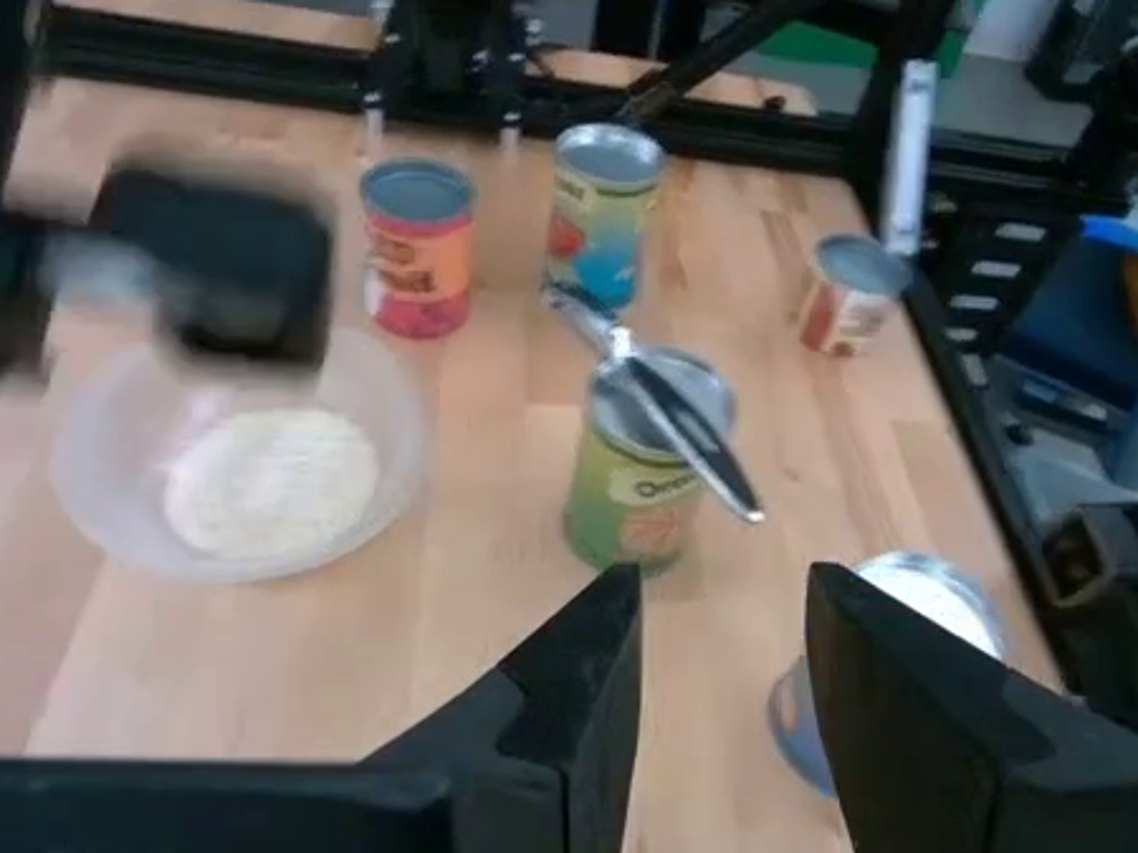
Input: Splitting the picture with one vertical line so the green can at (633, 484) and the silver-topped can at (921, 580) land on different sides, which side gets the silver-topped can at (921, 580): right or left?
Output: right
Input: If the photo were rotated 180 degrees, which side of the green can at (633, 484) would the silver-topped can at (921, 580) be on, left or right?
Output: left
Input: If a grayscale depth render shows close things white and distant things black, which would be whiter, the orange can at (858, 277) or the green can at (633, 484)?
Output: the green can
